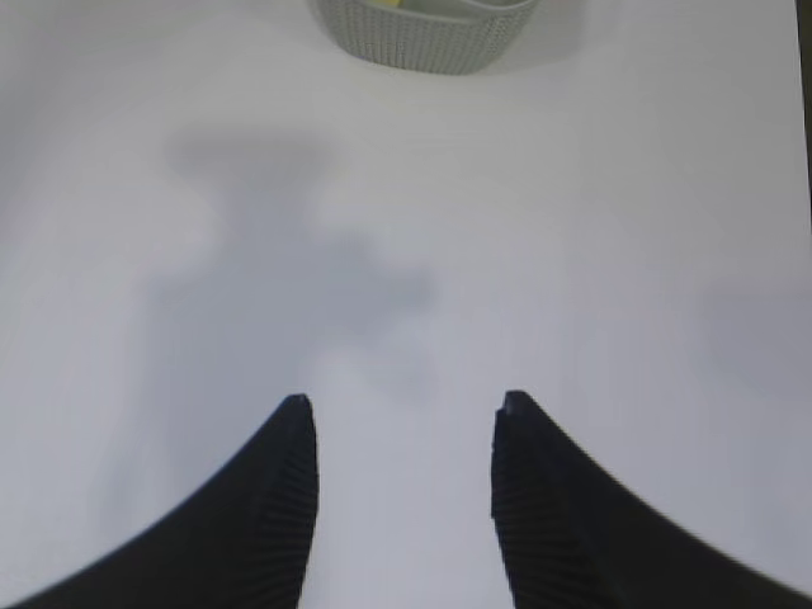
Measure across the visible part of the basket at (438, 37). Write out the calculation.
True size ≈ 12.2 cm
Opposite edges: (334, 37), (514, 37)
Size in pixels = 514 − 334 = 180 px
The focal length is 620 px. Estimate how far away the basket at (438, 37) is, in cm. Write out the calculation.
Depth = focal length × true size ÷ size in pixels = 620 × 12.2 ÷ 180 = 42.0 cm
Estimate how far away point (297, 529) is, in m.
0.10
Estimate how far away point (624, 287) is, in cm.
41.7
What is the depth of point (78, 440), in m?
0.36
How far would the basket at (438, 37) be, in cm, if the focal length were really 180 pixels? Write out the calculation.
Depth = focal length × true size ÷ size in pixels = 180 × 12.2 ÷ 180 = 12.2 cm
